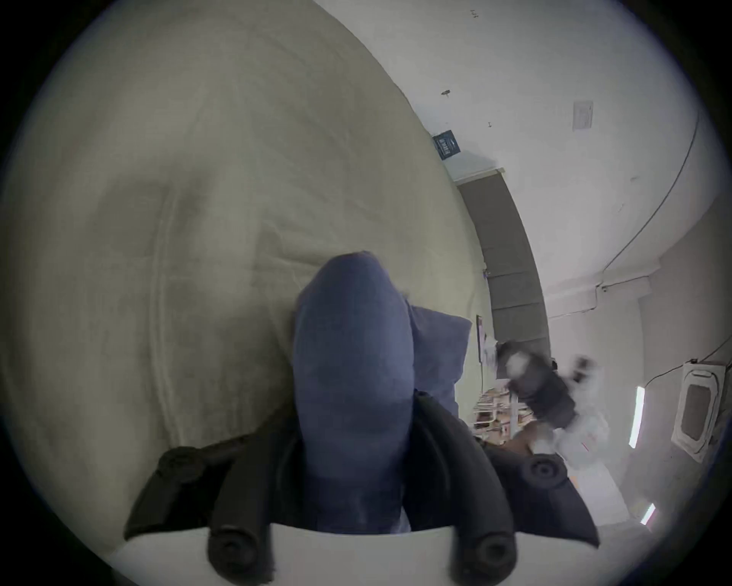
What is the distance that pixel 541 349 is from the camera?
29.24 inches

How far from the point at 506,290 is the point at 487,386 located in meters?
0.459

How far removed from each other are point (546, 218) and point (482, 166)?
3.271ft

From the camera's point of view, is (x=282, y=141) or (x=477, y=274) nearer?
(x=282, y=141)

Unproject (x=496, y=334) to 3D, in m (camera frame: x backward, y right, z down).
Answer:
(-0.869, 0.598, 0.184)

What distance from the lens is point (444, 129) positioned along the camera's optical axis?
85.0 centimetres

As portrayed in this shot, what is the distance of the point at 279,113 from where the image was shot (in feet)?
0.300

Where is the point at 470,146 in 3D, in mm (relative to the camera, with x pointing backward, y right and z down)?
(-932, 581, -824)

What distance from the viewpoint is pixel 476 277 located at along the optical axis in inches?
28.30

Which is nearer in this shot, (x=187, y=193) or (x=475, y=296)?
(x=187, y=193)

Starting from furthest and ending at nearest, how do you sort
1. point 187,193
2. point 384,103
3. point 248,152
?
point 384,103, point 248,152, point 187,193

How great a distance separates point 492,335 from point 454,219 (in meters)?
0.561

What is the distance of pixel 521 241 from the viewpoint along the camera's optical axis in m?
0.885

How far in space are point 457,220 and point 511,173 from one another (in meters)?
0.982

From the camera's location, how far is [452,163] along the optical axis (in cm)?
107.1

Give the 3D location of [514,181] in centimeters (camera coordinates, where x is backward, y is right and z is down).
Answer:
(-113.3, 102.0, -77.7)

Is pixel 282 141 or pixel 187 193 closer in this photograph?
pixel 187 193

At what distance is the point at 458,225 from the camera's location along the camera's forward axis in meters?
0.617

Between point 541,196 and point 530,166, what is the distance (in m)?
0.389

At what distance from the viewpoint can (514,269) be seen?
0.882 metres

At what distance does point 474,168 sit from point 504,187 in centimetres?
23.8

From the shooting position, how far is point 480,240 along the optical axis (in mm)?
995

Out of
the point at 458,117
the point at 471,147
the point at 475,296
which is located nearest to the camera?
the point at 475,296
